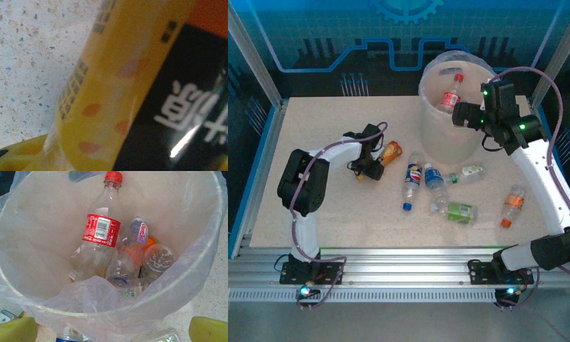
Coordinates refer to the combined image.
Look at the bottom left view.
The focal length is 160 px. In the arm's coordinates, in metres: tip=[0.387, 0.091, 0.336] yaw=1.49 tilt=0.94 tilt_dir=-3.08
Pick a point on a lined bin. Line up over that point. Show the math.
Lined bin: pixel (30, 250)
Going straight down, the gripper lands at: (120, 329)
Offset right in the picture: about -0.138 m
Offset up in the picture: about 0.117 m
Picture right, in the arm's axes = (cos(yaw), sin(yaw)) = (cos(1.49), sin(1.49)) = (0.081, 0.997)
Picture up, in the arm's axes = (-sin(yaw), cos(yaw)) = (-0.997, 0.081)
Move = offset right * picture right + offset up * picture up = -0.138 * (0.081, 0.997) + 0.117 * (-0.997, 0.081) = (-0.128, -0.128) m
Goal = tip + move = (0.387, 0.091) + (-0.128, -0.128) = (0.259, -0.037) m
Length of the move = sqrt((-0.128)^2 + (-0.128)^2) = 0.181 m
Lined up before the move (within 0.02 m)? 0.181 >= 0.02, so no
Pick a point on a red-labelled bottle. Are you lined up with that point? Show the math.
Red-labelled bottle: pixel (102, 230)
Going straight down, the gripper lands at: (120, 329)
Offset right in the picture: about -0.034 m
Offset up in the picture: about 0.158 m
Picture right, in the arm's axes = (cos(yaw), sin(yaw)) = (cos(1.49), sin(1.49)) = (0.081, 0.997)
Picture up, in the arm's axes = (-sin(yaw), cos(yaw)) = (-0.997, 0.081)
Move = offset right * picture right + offset up * picture up = -0.034 * (0.081, 0.997) + 0.158 * (-0.997, 0.081) = (-0.160, -0.021) m
Goal = tip + move = (0.387, 0.091) + (-0.160, -0.021) = (0.227, 0.070) m
Length of the move = sqrt((-0.160)^2 + (-0.021)^2) = 0.161 m
Lined up (within 0.02 m)? 0.161 >= 0.02, so no
